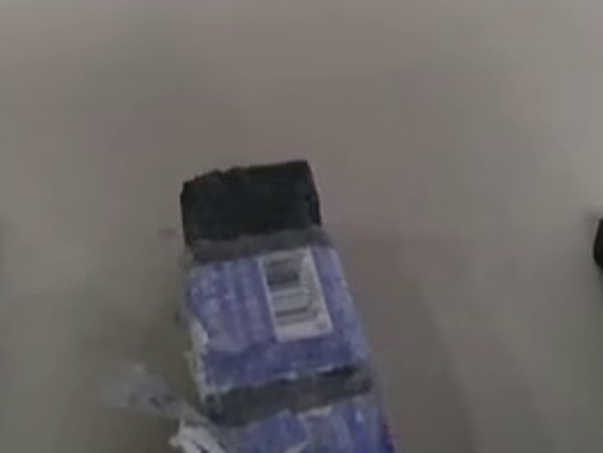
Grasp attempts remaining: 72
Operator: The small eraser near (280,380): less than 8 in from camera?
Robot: yes
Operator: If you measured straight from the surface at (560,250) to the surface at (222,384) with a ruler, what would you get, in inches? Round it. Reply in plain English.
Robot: About 2 in apart.
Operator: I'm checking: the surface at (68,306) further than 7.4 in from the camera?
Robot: no
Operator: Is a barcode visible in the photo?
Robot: Yes, a barcode is visible.
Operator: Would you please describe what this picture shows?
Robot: The picture shows a worn, block-shaped object with a black end and a bluish-purple wrapper crossed by grey bands, lying on a plain greyish surface.
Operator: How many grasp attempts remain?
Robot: There are 72 grasp attempts remaining.
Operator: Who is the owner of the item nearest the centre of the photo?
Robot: The owner of the item cannot be determined from the photo.
